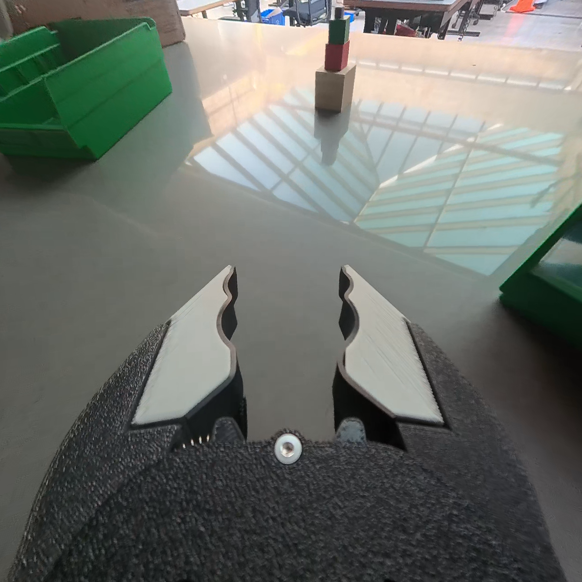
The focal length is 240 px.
i need the depth for the spot at column 265, row 88 I'd say 493 millimetres.
Answer this for the image: the spot at column 212, row 108 closer to the camera than the spot at column 329, row 339? no
Going by depth from the camera, is the spot at column 2, row 320 the nearer one relative to the spot at column 313, row 411? no
